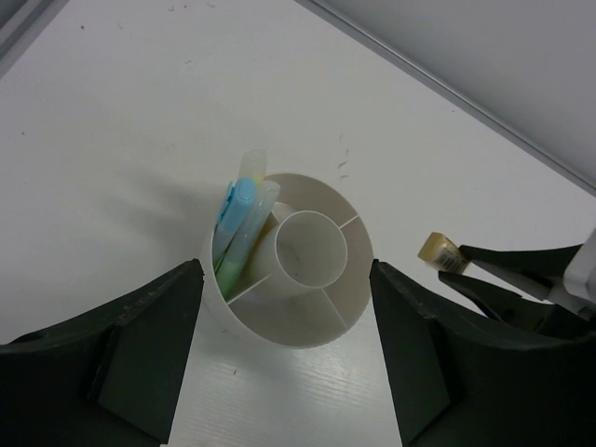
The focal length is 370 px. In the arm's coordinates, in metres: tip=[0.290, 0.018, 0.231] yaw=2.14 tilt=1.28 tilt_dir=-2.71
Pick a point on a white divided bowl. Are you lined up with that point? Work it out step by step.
White divided bowl: at (276, 321)
Spot straight below the gripper: (194, 325)
Error right in the image ≈ 0.076 m
Error up in the image ≈ 0.006 m
Image right, in the arm's axes = (cos(yaw), sin(yaw)) = (cos(2.14), sin(2.14)) = (-0.539, 0.842)
Image up, in the arm's axes = (-sin(yaw), cos(yaw)) = (-0.842, -0.539)
Move = error right × image right + error up × image up = 0.076 × (-0.539, 0.842) + 0.006 × (-0.842, -0.539) = (-0.046, 0.061) m
New position = tip + move = (0.290, 0.018) + (-0.046, 0.061) = (0.244, 0.079) m
Length of the move = √((-0.046)² + 0.061²) = 0.076 m
Lined up (within 0.02 m)? 0.076 ≥ 0.02, so no
